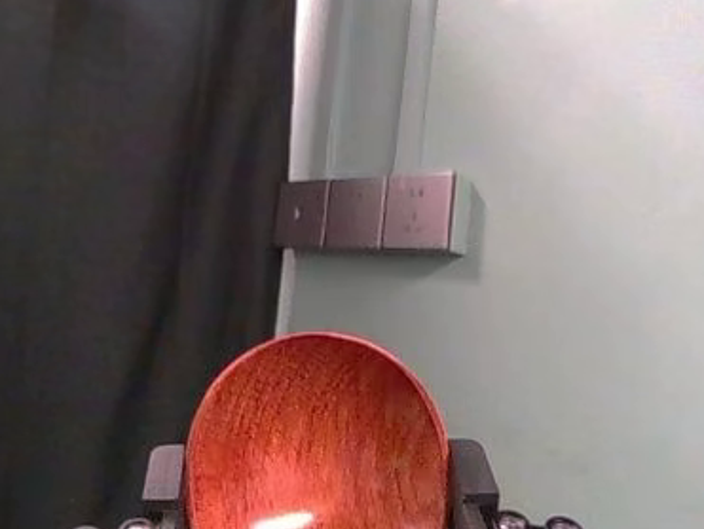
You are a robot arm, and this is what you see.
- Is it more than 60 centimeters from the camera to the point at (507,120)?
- Yes
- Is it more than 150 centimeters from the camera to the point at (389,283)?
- No
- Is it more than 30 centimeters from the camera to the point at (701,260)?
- Yes
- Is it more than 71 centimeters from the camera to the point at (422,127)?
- Yes
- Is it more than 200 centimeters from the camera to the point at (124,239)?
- No
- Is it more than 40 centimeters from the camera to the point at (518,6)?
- Yes
